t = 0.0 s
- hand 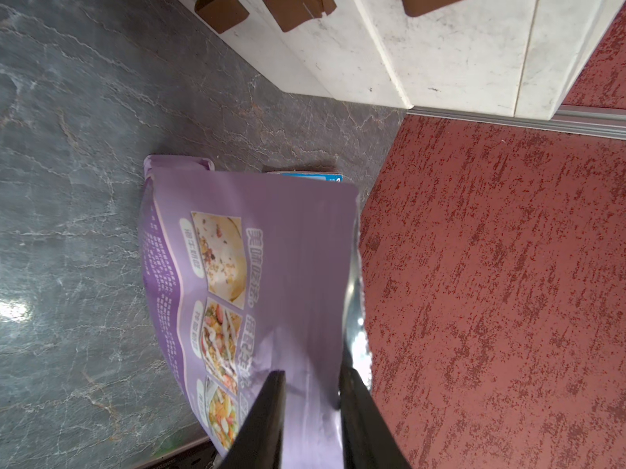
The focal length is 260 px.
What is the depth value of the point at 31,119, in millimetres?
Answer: Around 164 mm.
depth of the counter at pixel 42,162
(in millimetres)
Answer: Around 175 mm.
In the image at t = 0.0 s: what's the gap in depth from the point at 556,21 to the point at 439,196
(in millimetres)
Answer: Around 475 mm.
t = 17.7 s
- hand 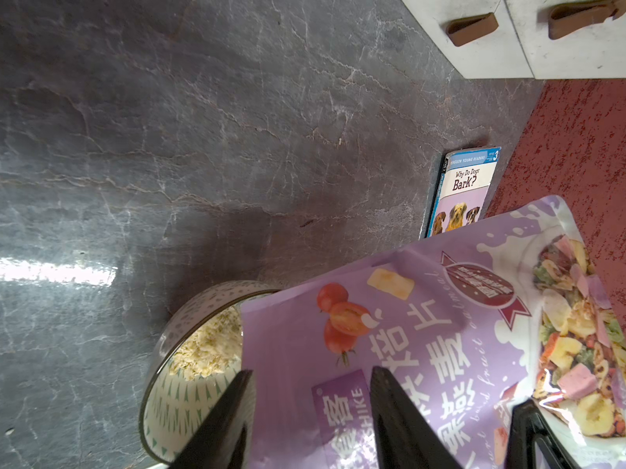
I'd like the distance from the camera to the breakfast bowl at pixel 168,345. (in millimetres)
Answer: Around 134 mm.
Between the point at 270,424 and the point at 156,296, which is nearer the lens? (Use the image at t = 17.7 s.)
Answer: The point at 270,424.
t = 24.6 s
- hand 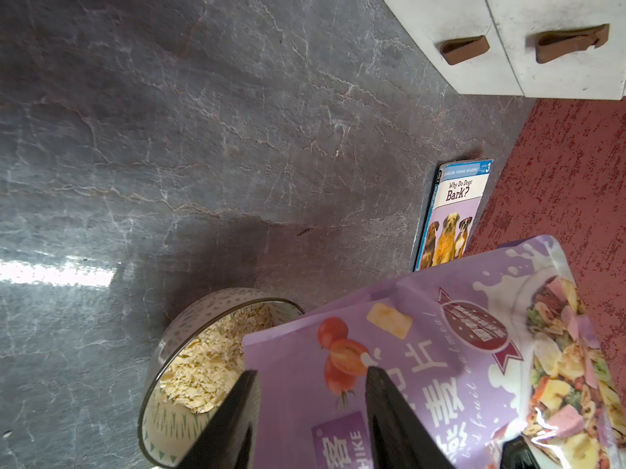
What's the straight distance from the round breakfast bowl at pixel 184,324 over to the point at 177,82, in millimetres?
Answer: Around 128 mm.
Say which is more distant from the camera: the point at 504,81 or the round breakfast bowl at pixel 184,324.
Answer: The point at 504,81.
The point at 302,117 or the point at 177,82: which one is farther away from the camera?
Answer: The point at 302,117.
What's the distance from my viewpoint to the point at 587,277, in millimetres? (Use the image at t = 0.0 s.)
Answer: Around 439 mm.
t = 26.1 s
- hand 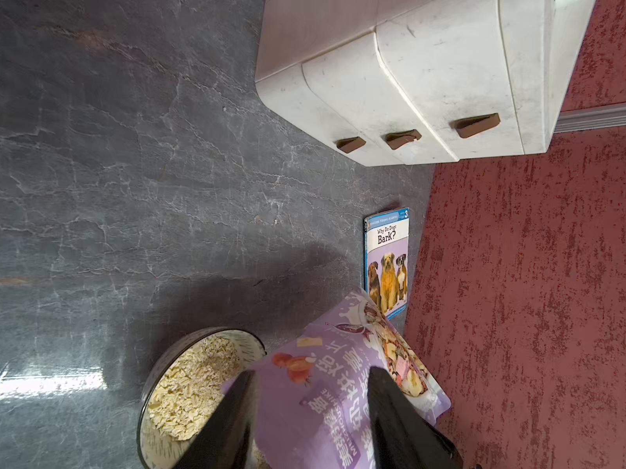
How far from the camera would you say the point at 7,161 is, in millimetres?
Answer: Around 170 mm.
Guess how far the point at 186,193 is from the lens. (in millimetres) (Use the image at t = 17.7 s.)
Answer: Around 168 mm.
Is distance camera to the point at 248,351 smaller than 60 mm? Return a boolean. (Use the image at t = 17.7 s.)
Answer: False
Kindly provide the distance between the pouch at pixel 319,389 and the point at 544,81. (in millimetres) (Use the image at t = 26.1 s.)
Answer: Around 285 mm.
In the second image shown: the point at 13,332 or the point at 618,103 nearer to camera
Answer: The point at 13,332.
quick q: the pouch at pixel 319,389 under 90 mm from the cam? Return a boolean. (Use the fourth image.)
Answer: False
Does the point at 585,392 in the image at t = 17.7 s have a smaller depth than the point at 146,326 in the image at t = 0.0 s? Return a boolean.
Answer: True
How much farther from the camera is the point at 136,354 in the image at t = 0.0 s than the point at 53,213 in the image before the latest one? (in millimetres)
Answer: 142 mm.
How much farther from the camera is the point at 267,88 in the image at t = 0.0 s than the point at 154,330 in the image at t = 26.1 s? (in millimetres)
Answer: 47 mm.
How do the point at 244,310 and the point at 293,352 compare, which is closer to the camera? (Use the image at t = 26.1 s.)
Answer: The point at 293,352.
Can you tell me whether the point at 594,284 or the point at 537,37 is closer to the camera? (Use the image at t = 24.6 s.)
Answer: The point at 537,37.
